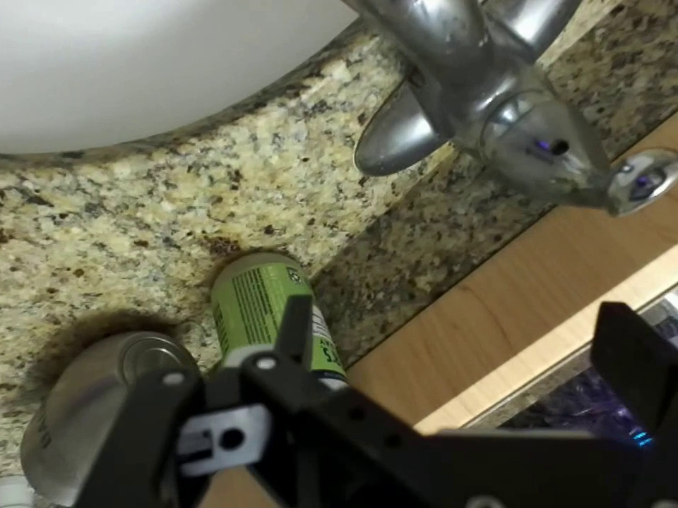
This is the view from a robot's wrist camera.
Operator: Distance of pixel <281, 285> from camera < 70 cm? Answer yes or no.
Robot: Yes.
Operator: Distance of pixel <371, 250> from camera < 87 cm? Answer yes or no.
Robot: Yes.
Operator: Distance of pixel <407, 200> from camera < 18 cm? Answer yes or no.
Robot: No.
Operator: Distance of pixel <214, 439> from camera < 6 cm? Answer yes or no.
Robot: No.
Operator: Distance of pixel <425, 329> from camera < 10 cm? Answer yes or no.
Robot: No.
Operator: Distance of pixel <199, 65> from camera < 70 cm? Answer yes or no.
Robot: Yes.
